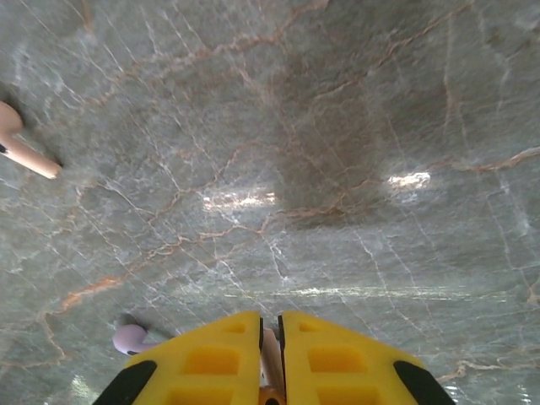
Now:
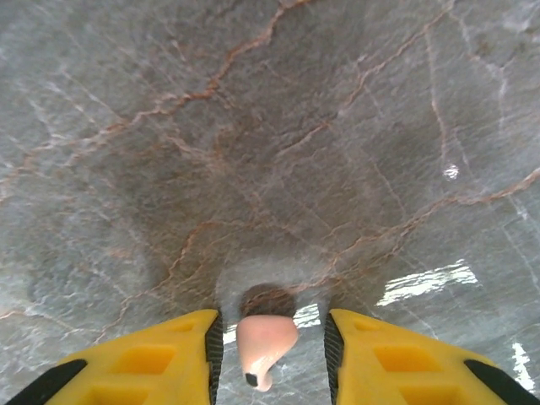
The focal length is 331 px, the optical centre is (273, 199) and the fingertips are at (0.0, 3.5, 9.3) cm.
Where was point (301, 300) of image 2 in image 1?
[310, 223]
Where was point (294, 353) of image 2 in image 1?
[296, 268]
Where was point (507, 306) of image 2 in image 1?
[479, 269]
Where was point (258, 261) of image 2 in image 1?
[283, 183]
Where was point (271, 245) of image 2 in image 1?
[295, 171]
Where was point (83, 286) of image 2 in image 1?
[150, 174]
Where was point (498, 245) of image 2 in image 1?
[479, 211]
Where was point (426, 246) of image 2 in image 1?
[418, 199]
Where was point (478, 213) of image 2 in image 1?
[467, 180]
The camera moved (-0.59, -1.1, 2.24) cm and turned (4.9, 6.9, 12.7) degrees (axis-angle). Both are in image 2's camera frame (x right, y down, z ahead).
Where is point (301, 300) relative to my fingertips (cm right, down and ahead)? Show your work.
Match in image 1: (310, 223)
Lens distortion: small
Without the rotation = (310, 223) rotated by (-4.9, -6.9, -12.7) degrees = (278, 247)
Parallax in y = 247 - 300 = -53 px
Pixels from centre = 247 - 199 = 48 px
Depth = (focal length * move down - pixels from centre * move ahead) / parallax = (331 * (-1.1) - 48 * 2.24) / (-53) = (-364.1 - 107.52) / (-53) = -471.62 / (-53) = 8.9 cm
Right of the camera = (x - centre x) * depth / focal length = (301 - 273) * 8.9 / 331 = 0.8 cm
Down from the camera = (y - centre y) * depth / focal length = (300 - 199) * 8.9 / 331 = 2.7 cm
From the fingertips = (right, down, depth) - fingertips = (0.8, 2.7, 8.9) - (0.0, 3.5, 9.3) = (0.8, -0.8, -0.4) cm
Would the fingertips close on that exact spot? yes
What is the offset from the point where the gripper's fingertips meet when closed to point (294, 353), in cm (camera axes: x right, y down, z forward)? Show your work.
Match in image 1: (296, 268)
Lens distortion: small
Without the rotation = (296, 268) rotated by (-4.9, -6.9, -12.7) degrees = (274, 295)
Parallax in y = 295 - 353 = -58 px
Pixels from centre = 295 - 199 = 96 px
Depth = (focal length * move down - pixels from centre * move ahead) / parallax = (331 * (-1.1) - 96 * 2.24) / (-58) = (-364.1 - 215.04) / (-58) = -579.14 / (-58) = 10.0 cm
Right of the camera = (x - centre x) * depth / focal length = (294 - 273) * 10.0 / 331 = 0.6 cm
Down from the camera = (y - centre y) * depth / focal length = (353 - 199) * 10.0 / 331 = 4.7 cm
From the fingertips = (right, down, depth) - fingertips = (0.6, 4.7, 10.0) - (0.0, 3.5, 9.3) = (0.6, 1.2, 0.7) cm
Would the fingertips close on that exact spot? maybe
